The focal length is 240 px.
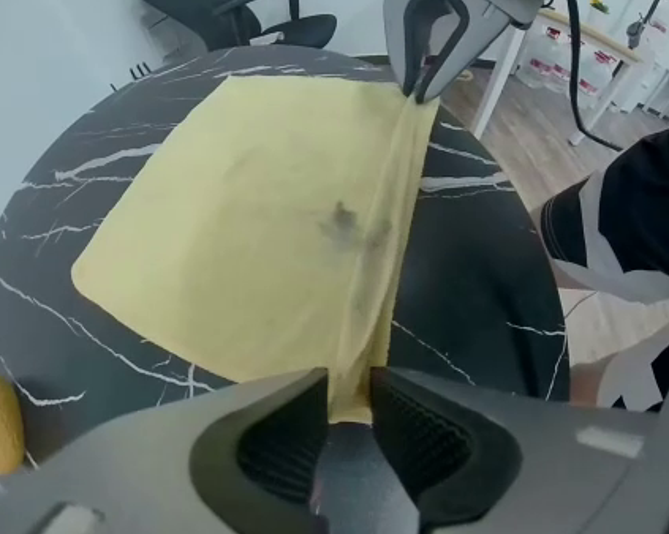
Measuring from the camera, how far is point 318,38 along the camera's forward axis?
0.822 metres

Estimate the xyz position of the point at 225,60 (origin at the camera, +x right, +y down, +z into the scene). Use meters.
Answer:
(-0.160, -0.293, 0.258)

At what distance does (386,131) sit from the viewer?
176 mm

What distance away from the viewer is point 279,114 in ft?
0.633

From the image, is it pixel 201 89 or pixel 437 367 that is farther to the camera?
pixel 201 89

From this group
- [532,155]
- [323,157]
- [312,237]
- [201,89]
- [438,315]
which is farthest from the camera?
[532,155]

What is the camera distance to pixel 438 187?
0.502 feet

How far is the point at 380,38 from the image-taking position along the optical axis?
4.008 feet

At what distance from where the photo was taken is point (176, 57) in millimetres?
976

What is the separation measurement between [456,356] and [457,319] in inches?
0.78

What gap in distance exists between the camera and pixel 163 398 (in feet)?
0.377

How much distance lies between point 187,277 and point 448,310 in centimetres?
15.9

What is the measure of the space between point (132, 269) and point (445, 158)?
249 mm

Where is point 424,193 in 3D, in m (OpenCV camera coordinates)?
(0.061, -0.050, 0.152)

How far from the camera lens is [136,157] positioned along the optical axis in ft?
0.631

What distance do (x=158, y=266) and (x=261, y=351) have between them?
97 mm

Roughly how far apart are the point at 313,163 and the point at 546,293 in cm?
18.3

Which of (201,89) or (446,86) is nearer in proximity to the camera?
(446,86)

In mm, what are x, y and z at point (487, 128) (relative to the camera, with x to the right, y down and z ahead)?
(905, -813, 1127)

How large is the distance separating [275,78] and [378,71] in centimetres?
11.6

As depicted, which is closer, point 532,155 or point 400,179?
point 400,179

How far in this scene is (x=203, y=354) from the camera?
0.124 metres

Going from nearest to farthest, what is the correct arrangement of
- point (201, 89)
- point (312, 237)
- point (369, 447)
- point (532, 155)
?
point (369, 447)
point (312, 237)
point (201, 89)
point (532, 155)
